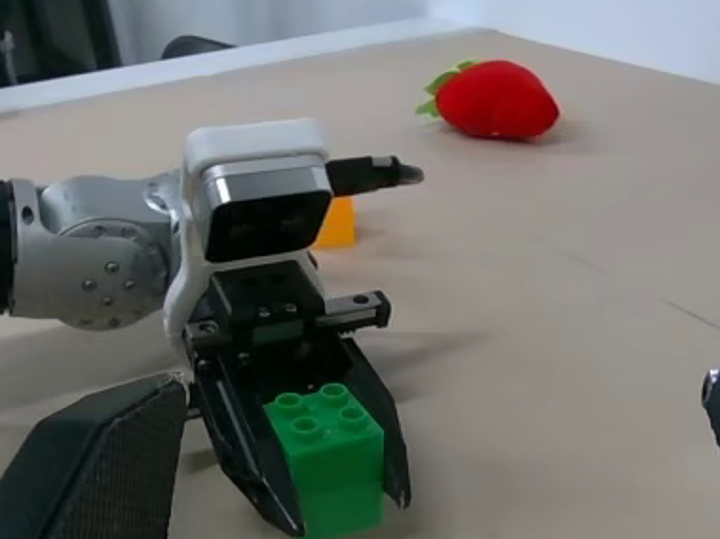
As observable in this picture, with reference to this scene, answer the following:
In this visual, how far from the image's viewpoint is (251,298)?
0.272 m

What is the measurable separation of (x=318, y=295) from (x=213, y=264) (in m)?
0.040

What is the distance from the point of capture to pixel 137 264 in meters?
0.307

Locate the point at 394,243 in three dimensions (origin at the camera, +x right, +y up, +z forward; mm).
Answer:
(21, 15, 455)

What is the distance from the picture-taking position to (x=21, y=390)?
0.344 metres

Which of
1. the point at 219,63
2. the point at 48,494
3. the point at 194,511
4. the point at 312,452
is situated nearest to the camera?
the point at 48,494

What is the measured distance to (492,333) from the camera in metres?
0.368

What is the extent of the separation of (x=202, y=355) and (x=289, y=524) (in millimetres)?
74

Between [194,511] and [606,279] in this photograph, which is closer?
[194,511]

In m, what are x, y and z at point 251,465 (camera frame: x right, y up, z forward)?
(-0.033, -0.061, 0.232)

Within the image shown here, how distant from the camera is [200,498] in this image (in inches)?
11.04

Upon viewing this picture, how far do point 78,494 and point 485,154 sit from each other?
0.541 meters

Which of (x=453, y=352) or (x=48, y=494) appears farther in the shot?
(x=453, y=352)

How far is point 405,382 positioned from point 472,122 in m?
0.318

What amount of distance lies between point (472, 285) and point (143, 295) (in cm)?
17.8

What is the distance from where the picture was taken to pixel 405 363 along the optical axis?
348mm

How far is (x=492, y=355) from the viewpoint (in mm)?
351

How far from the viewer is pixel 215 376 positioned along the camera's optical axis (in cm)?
26.6

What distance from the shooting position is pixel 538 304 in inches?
15.28

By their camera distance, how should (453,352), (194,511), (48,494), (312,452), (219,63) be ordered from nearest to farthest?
(48,494) → (312,452) → (194,511) → (453,352) → (219,63)

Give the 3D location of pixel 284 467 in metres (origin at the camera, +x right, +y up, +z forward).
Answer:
(-0.023, -0.062, 0.231)

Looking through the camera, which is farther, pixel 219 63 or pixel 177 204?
pixel 219 63

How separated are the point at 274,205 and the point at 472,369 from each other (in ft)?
0.461
